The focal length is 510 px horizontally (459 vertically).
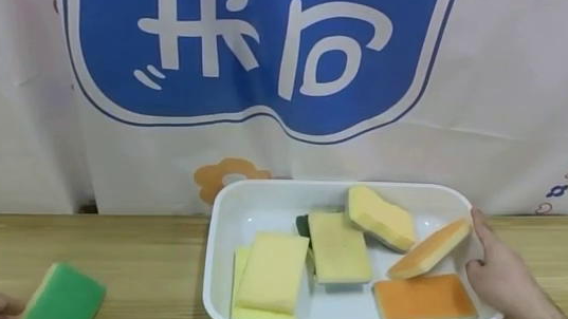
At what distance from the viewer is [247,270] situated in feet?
2.074

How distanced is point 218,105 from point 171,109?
52 millimetres

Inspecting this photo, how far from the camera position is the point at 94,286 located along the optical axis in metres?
0.617

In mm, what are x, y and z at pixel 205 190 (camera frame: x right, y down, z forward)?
(-106, 47, 706)

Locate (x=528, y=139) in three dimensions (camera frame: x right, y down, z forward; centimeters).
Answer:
(33.7, -3.1, 68.0)

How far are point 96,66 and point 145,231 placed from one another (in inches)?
11.16

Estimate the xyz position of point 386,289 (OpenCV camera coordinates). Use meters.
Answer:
(0.132, 0.186, 0.638)

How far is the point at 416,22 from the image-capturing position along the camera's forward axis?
53.3 cm

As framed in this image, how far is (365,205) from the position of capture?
2.175ft

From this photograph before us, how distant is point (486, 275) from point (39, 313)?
497 mm

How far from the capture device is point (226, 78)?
22.82 inches

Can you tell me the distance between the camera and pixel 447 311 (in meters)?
0.612

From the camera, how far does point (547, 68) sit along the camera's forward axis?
0.593 metres

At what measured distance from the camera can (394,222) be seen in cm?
68.6

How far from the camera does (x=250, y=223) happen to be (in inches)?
27.32
